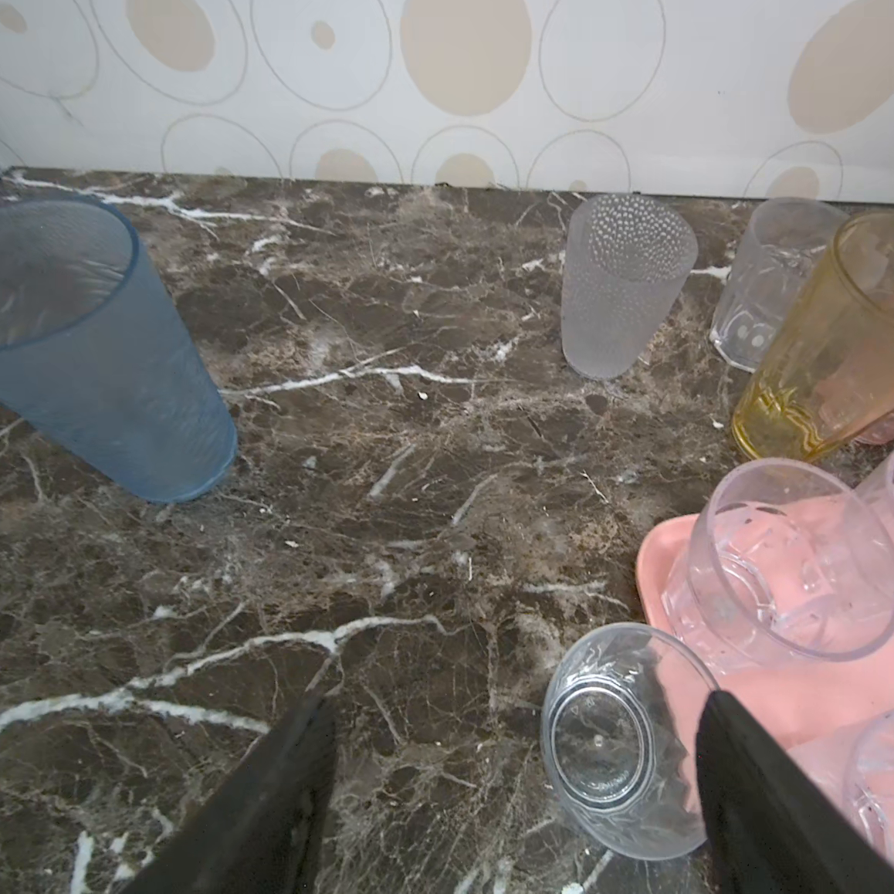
Would a rightward sideways sweep of the gripper, in the camera's view, be the direction that could clip the frosted whitish dimpled tumbler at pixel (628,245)?
Answer:
yes
Which way should the frosted whitish dimpled tumbler slide to reach the farther side edge of the photo, right or left?
Answer:
left
